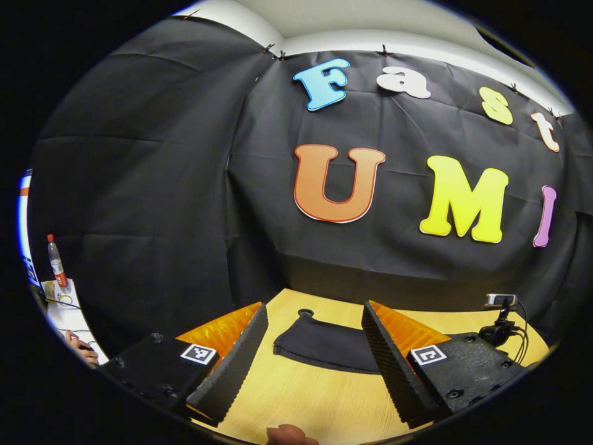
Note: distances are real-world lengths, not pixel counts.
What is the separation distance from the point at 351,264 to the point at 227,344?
60.2 centimetres

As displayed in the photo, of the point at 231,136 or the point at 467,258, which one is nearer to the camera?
the point at 467,258

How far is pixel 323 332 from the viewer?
1.541 feet

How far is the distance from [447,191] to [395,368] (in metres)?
0.67

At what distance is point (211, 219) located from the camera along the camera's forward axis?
0.75 metres

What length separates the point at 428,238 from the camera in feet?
1.77

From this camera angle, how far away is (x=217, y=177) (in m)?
0.75

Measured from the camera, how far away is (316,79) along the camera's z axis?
695 millimetres

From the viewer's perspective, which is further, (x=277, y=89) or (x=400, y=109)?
(x=277, y=89)

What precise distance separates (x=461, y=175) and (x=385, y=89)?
0.50 m

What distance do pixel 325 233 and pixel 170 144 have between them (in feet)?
2.30

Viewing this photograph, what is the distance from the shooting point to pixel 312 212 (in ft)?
2.26

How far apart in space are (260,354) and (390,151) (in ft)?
2.62

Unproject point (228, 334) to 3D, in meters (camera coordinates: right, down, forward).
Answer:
(-0.043, 0.074, 0.094)

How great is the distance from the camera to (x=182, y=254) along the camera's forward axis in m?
0.67

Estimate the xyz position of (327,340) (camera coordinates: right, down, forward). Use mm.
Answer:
(71, 356, 432)

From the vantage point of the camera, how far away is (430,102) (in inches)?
20.03

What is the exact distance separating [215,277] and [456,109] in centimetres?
127.9

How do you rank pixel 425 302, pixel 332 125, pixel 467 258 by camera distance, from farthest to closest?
pixel 332 125, pixel 425 302, pixel 467 258

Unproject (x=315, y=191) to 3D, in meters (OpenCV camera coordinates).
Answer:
(0.065, -0.123, 0.689)

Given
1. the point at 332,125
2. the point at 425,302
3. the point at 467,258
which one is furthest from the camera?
the point at 332,125

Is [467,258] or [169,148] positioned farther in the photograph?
[169,148]

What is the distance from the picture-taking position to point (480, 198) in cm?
45.0
